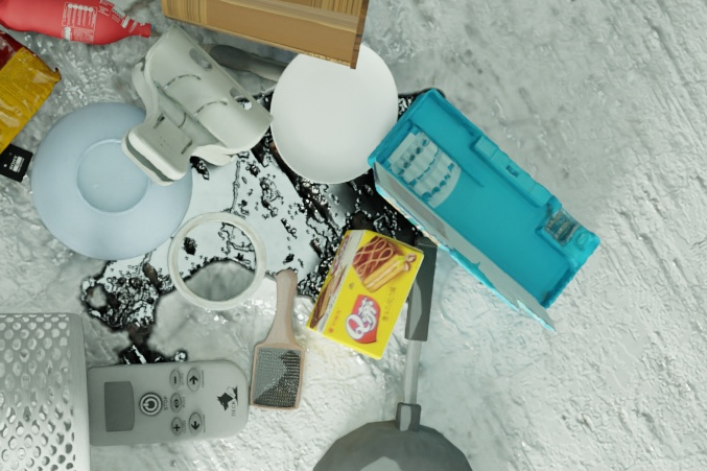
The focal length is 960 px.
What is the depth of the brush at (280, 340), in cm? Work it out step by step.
Edges: (285, 269), (275, 409)
True size parallel to the image plane ≈ 13.4 cm
Size in the image = √((285 − 275)² + (409 − 269)²) = 140 px
Distance from the camera = focal length × true size ÷ size in the image = 960 × 13.4 ÷ 140 = 91.9 cm
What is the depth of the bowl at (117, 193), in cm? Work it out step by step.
Edges: (30, 181), (191, 181)
True size parallel to the image plane ≈ 14.6 cm
Size in the image = 191 − 30 = 161 px
Distance from the camera = focal length × true size ÷ size in the image = 960 × 14.6 ÷ 161 = 87.1 cm
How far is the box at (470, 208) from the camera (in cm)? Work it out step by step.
Edges: (392, 127), (566, 284)
True size parallel to the image plane ≈ 22.0 cm
Size in the image = √((566 − 392)² + (284 − 127)²) = 234 px
Distance from the camera = focal length × true size ÷ size in the image = 960 × 22.0 ÷ 234 = 90.3 cm
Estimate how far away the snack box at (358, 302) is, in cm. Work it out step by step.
Edges: (388, 236), (342, 345)
True size parallel to the image plane ≈ 10.9 cm
Size in the image = √((388 − 342)² + (345 − 236)²) = 118 px
Distance from the camera = focal length × true size ÷ size in the image = 960 × 10.9 ÷ 118 = 88.7 cm
